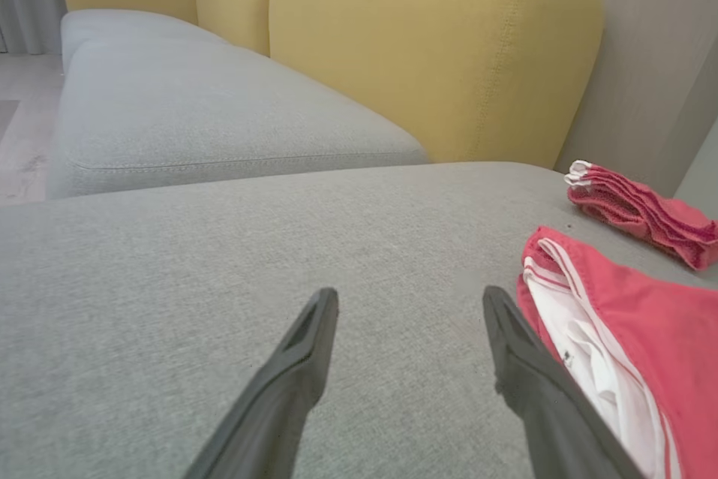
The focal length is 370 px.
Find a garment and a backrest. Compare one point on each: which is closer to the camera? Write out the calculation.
Garment: at (620, 201), depth ≈ 35.1 cm
Backrest: at (463, 56), depth ≈ 63.9 cm
Comparison: 35.1 < 63.9
Closer to the camera: garment
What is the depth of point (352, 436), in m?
0.140
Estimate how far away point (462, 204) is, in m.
0.347
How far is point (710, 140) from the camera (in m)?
0.752
